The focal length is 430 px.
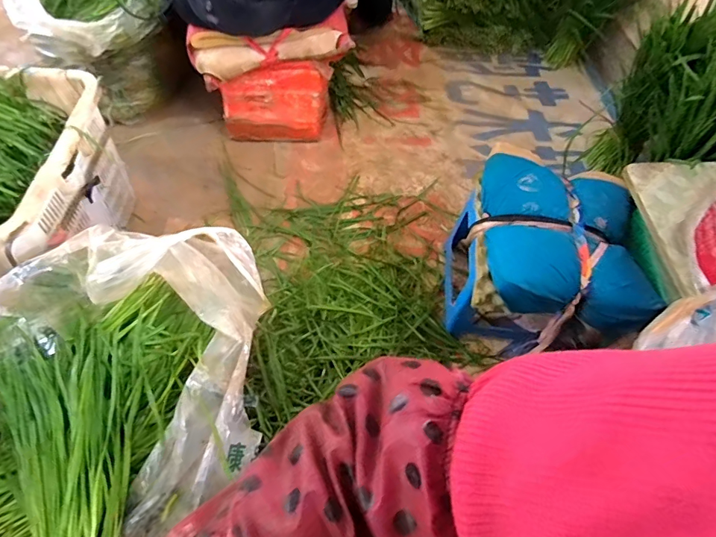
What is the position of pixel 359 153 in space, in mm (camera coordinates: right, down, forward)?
(5, -340, 1280)

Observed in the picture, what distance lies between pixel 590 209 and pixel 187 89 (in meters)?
1.121

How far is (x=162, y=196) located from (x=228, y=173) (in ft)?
0.609

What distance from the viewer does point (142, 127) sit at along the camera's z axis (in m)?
1.293

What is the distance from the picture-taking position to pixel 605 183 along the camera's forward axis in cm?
90.0

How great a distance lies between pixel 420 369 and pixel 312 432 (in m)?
0.072

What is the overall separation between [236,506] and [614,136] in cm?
128.8

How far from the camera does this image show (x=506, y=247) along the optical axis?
2.530ft

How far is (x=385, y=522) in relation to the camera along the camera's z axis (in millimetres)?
208

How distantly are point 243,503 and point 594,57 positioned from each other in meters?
1.682

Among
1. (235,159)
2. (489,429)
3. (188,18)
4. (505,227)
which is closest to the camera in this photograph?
(489,429)

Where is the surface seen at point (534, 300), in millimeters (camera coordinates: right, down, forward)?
(300, 55, 739)

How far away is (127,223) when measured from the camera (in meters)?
1.108

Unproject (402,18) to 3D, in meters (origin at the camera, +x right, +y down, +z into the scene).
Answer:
(0.163, -0.918, 1.592)

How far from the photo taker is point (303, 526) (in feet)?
0.691

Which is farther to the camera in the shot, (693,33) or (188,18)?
(188,18)

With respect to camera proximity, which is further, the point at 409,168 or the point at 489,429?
the point at 409,168

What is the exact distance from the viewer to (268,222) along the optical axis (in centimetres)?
113.1

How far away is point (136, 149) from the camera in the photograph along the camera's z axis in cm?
124.1

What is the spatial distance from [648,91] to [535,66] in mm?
587

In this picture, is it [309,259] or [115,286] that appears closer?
[115,286]

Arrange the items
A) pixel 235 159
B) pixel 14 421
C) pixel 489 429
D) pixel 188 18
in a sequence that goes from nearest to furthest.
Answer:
pixel 489 429 → pixel 14 421 → pixel 188 18 → pixel 235 159

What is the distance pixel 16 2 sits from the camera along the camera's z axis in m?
0.985
